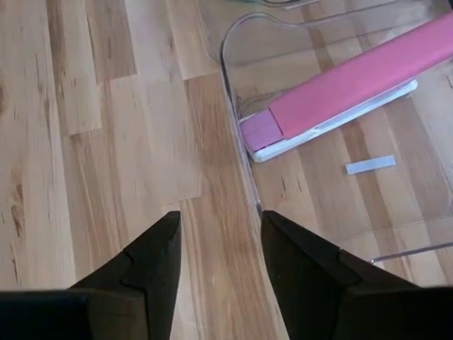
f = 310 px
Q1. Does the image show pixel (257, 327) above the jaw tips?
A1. No.

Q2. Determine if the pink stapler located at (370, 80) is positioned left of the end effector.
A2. No.

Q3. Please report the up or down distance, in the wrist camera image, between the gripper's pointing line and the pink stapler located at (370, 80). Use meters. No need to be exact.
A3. up 0.04

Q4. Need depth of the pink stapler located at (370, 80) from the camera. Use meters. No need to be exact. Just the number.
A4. 0.22

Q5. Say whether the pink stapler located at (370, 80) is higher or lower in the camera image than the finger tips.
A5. Higher.

